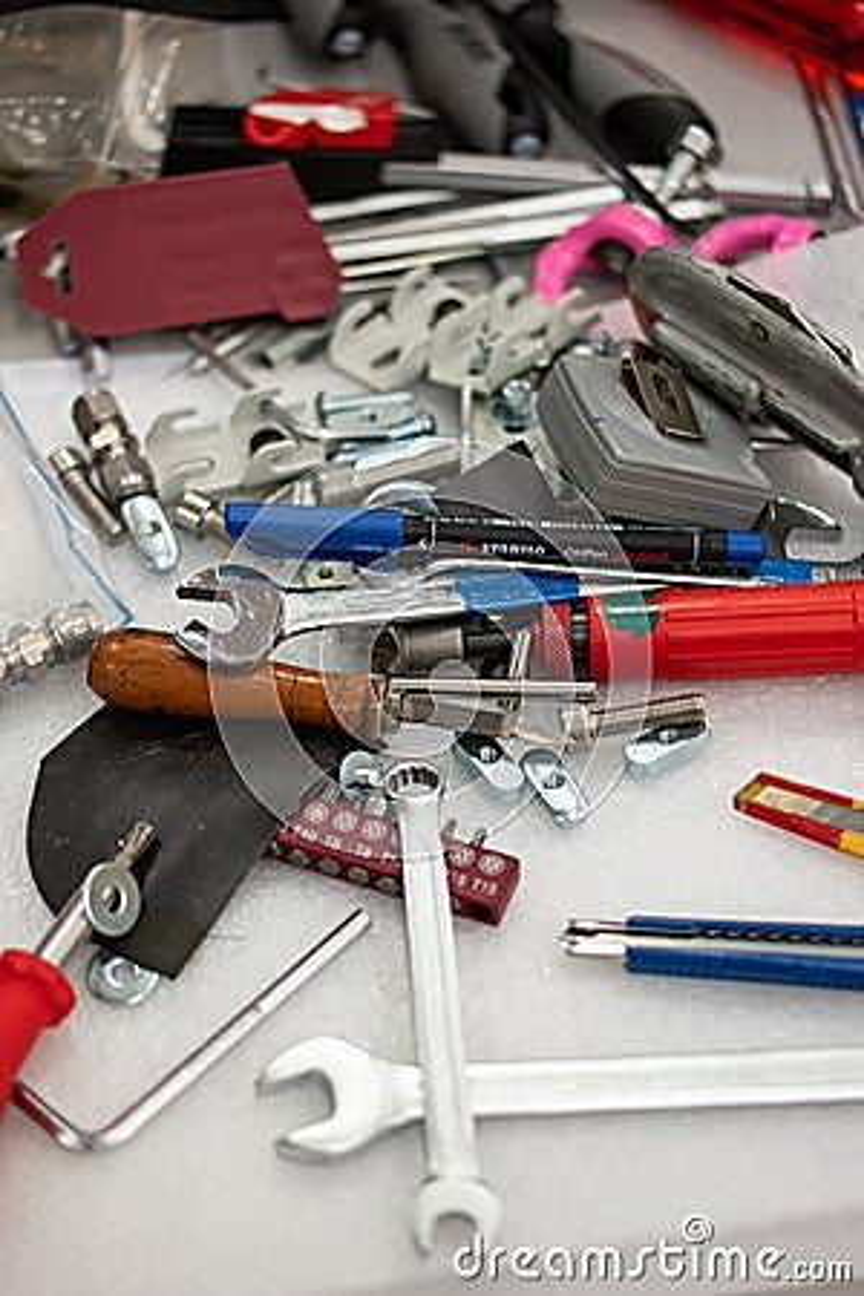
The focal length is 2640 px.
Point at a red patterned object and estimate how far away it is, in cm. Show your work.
Pixel: (381, 856)
Edges: (283, 828), (514, 888)
Apparent size = √((514 − 283)² + (888 − 828)²) = 239 px
Actual size ≈ 5.6 cm
Depth = focal length × actual size ÷ apparent size = 2640 × 5.6 ÷ 239 = 61.9 cm
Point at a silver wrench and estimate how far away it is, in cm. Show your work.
Pixel: (436, 1015)
Edges: (413, 761), (488, 1239)
Apparent size = √((488 − 413)² + (1239 − 761)²) = 484 px
Actual size ≈ 10.9 cm
Depth = focal length × actual size ÷ apparent size = 2640 × 10.9 ÷ 484 = 59.5 cm
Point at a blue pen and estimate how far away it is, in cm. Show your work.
Pixel: (485, 537)
Edges: (226, 525), (761, 548)
Apparent size = √((761 − 226)² + (548 − 525)²) = 535 px
Actual size ≈ 13.9 cm
Depth = focal length × actual size ÷ apparent size = 2640 × 13.9 ÷ 535 = 68.6 cm
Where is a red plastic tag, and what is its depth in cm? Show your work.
Pixel: (180, 254)
Edges: (18, 266), (326, 246)
Apparent size = √((326 − 18)² + (266 − 246)²) = 309 px
Actual size ≈ 9.1 cm
Depth = focal length × actual size ÷ apparent size = 2640 × 9.1 ÷ 309 = 77.7 cm
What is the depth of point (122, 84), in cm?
82.4
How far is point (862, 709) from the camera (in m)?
0.673
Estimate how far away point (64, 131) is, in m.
0.810
